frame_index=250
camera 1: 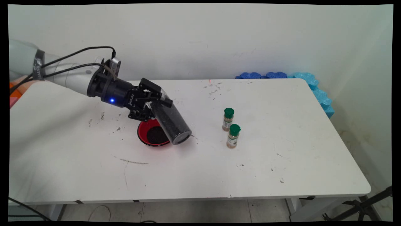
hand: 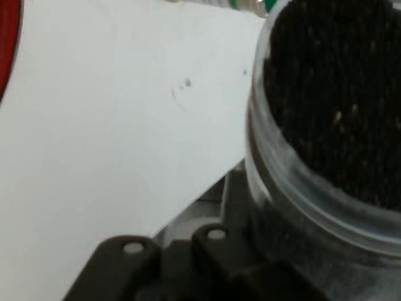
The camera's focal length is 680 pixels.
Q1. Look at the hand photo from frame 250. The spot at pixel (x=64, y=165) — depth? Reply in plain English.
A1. Looking through the camera, the spot at pixel (x=64, y=165) is about 15.7 inches away.

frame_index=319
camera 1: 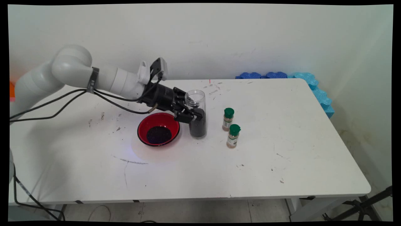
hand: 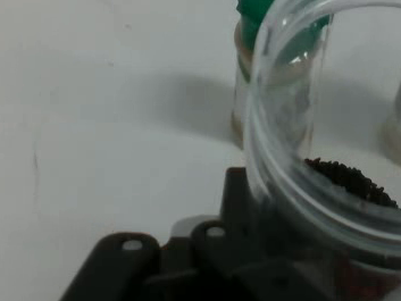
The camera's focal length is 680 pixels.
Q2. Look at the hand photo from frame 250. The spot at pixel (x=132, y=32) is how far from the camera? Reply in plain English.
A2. The spot at pixel (x=132, y=32) has a depth from the camera of 16.9 inches.

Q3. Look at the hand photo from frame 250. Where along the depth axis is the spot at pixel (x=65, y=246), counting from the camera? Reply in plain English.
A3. The spot at pixel (x=65, y=246) sits 16.5 inches from the camera.

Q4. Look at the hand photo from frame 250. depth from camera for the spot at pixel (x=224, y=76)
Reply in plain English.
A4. The spot at pixel (x=224, y=76) lies at roughly 21.9 inches from the camera.

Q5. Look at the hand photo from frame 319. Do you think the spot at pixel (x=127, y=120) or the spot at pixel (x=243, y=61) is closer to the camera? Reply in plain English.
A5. Of the spot at pixel (x=127, y=120) and the spot at pixel (x=243, y=61), nearest the camera position is the spot at pixel (x=243, y=61).

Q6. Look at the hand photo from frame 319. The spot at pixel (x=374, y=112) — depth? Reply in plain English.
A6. The photo places the spot at pixel (x=374, y=112) at a depth of 14.6 inches.

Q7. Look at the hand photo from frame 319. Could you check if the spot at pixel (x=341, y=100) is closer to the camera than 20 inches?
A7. yes

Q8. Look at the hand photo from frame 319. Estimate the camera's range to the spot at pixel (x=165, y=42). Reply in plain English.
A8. Seen from the camera, the spot at pixel (x=165, y=42) lies at a depth of 15.8 inches.

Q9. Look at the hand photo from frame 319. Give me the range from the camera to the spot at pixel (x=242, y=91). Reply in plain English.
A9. The distance between the lens and the spot at pixel (x=242, y=91) is 12.8 inches.

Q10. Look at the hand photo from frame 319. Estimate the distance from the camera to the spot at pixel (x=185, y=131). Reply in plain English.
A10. The depth of the spot at pixel (x=185, y=131) is 14.4 inches.

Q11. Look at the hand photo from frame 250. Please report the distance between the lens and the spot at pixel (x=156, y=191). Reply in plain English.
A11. From the lens, the spot at pixel (x=156, y=191) is about 19.7 inches away.

